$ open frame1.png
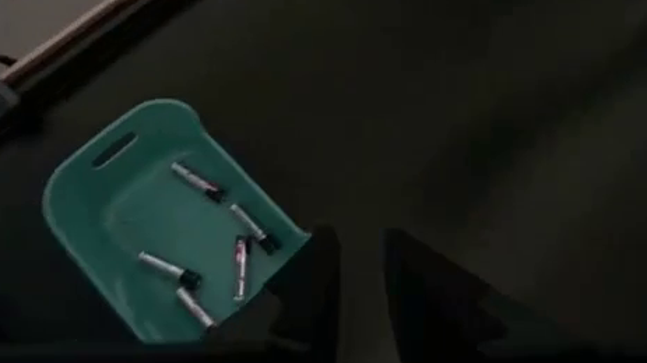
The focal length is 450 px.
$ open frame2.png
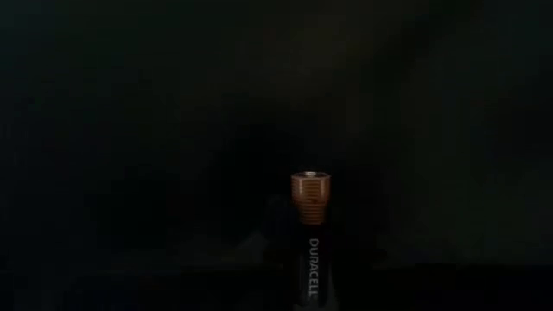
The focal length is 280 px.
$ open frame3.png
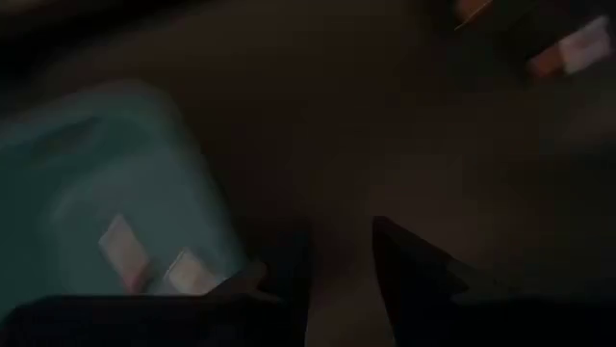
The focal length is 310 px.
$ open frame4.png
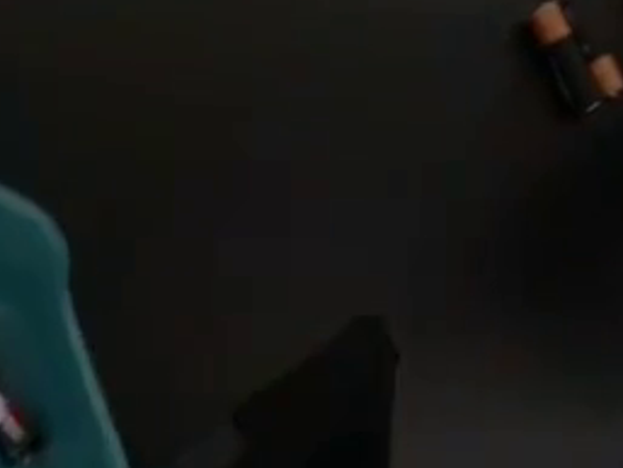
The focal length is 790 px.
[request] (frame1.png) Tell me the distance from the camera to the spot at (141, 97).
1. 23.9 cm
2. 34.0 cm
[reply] 2
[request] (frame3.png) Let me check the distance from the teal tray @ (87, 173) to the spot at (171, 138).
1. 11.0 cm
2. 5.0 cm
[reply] 2
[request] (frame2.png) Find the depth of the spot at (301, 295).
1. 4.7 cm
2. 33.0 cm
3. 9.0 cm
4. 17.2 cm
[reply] 3
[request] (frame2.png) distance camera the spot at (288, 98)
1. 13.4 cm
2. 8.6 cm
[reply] 2
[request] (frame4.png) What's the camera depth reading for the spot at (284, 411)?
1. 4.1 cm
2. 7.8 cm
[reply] 2
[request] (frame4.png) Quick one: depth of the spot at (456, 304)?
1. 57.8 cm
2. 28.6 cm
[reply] 2
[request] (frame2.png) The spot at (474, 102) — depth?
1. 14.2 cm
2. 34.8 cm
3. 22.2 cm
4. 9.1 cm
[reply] 4
